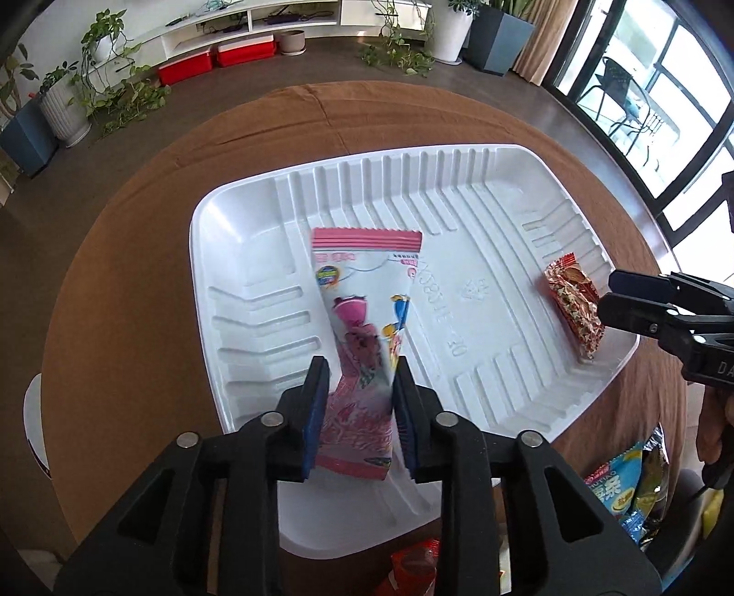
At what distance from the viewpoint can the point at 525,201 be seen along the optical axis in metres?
0.264

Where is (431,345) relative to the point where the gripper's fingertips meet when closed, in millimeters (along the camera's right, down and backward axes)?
(54, 6, -70)

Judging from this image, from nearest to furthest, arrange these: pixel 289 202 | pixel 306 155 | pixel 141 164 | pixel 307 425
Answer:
pixel 307 425, pixel 289 202, pixel 306 155, pixel 141 164

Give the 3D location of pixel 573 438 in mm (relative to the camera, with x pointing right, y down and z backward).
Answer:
(199, 137, -177)

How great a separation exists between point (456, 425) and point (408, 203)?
0.682 feet

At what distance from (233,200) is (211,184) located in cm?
8.8

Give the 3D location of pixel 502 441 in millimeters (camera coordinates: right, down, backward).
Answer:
(42, 44, -66)

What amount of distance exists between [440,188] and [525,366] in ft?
0.592

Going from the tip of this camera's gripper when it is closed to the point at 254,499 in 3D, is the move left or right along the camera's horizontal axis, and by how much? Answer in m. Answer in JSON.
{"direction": "left", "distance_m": 0.022}

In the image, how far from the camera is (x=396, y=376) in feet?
0.327

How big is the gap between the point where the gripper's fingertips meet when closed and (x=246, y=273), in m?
0.122

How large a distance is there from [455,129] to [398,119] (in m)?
0.081

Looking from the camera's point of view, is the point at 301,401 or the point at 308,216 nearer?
the point at 301,401

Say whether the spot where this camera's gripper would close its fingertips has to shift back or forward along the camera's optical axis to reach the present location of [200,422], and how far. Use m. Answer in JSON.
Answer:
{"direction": "forward", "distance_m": 0.033}

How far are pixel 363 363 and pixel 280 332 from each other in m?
0.107

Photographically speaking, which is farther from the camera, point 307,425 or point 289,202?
point 289,202

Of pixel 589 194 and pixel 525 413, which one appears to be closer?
pixel 525 413

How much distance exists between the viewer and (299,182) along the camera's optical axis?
207mm

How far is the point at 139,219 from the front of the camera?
22.3 cm

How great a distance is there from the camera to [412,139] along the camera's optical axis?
0.301 metres

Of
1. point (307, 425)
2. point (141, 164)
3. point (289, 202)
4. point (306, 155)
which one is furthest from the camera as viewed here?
point (141, 164)

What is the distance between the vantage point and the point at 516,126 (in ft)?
1.145

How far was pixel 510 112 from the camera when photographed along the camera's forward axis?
1.388 meters

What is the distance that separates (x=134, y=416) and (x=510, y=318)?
321 mm

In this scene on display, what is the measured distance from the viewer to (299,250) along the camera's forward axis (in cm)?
21.9

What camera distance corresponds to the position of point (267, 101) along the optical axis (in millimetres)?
308

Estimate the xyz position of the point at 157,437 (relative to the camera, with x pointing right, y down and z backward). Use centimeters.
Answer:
(-15.2, 11.2, -15.1)
